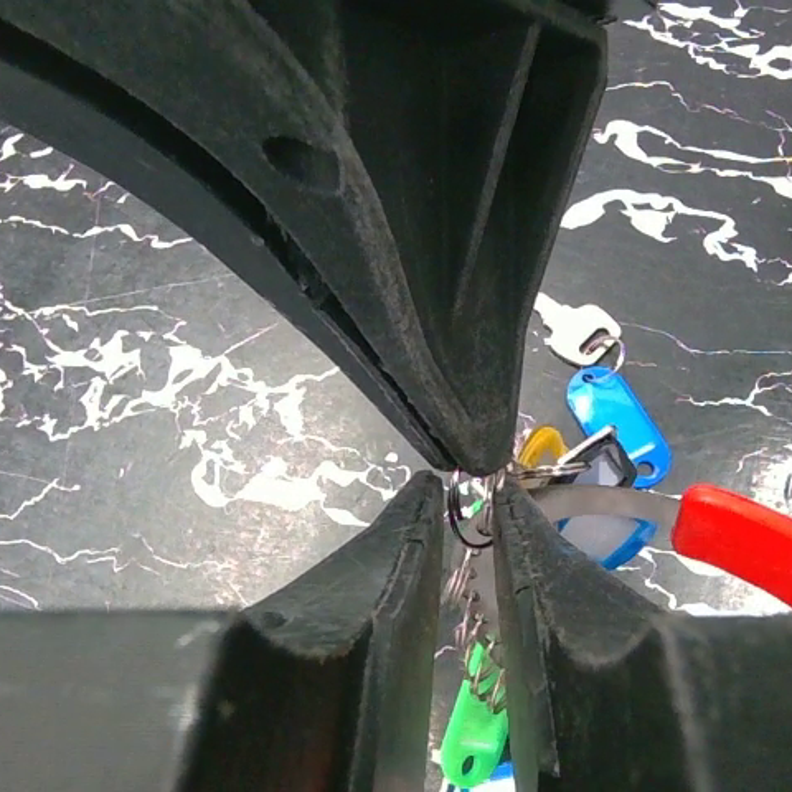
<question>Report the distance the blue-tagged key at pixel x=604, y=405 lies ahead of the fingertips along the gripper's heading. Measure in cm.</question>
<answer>Around 7.8 cm forward.</answer>
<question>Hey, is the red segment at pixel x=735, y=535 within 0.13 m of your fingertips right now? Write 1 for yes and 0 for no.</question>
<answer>1</answer>
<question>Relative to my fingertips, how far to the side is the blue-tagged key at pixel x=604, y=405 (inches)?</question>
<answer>It comes to 1.9 in to the right.</answer>
